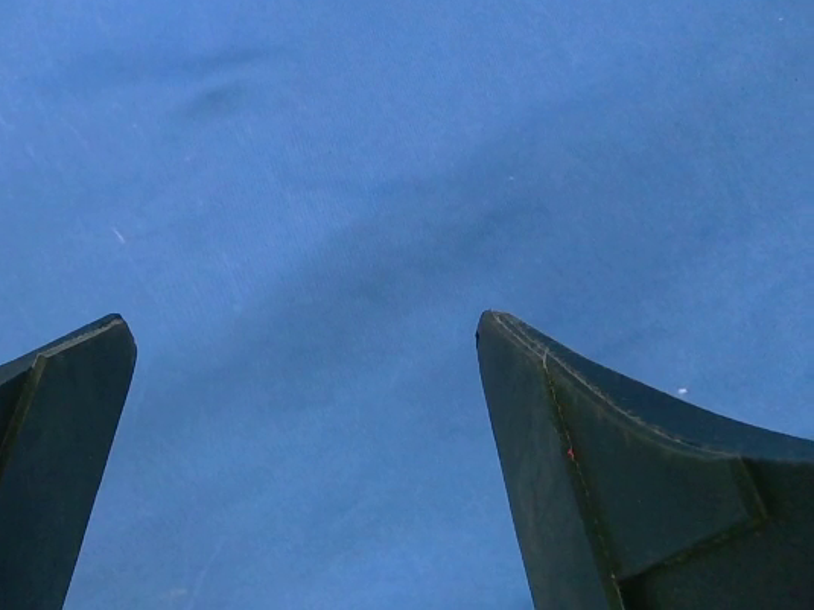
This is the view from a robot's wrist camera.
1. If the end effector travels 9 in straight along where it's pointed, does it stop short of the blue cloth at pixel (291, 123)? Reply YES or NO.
NO
